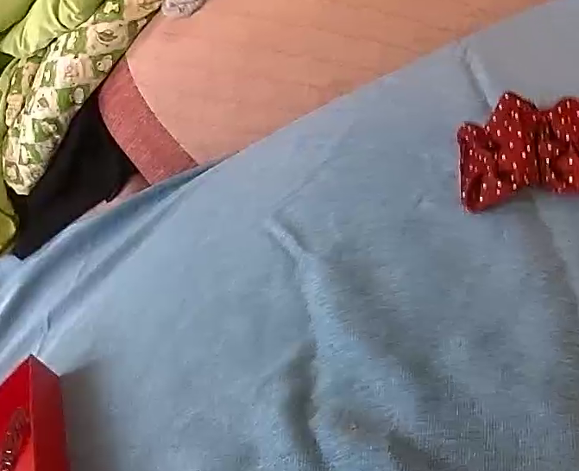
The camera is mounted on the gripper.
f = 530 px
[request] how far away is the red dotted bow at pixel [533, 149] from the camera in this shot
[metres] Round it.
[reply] Approx. 0.25 m
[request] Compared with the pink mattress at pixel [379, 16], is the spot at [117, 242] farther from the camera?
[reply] Yes
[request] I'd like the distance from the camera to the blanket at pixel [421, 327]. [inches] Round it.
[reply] Approx. 10 in
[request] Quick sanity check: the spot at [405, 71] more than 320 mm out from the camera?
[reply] Yes
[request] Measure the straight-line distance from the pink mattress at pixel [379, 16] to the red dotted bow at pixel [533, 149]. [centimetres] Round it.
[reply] Approx. 32 cm
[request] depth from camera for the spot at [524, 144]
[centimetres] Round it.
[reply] Approx. 25 cm
